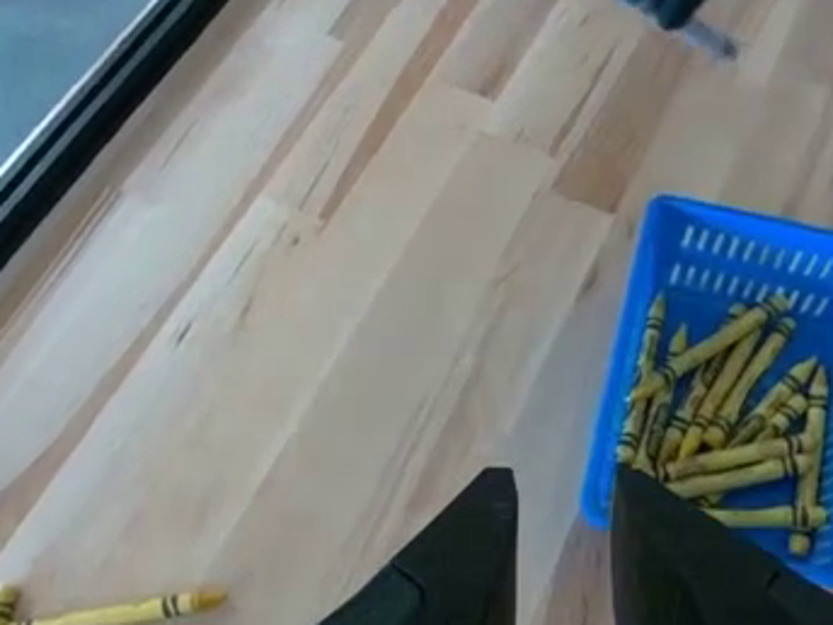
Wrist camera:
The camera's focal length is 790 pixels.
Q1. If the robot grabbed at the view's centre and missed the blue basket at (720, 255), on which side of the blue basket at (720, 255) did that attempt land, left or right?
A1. left

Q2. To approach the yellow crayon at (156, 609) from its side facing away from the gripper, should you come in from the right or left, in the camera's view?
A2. left

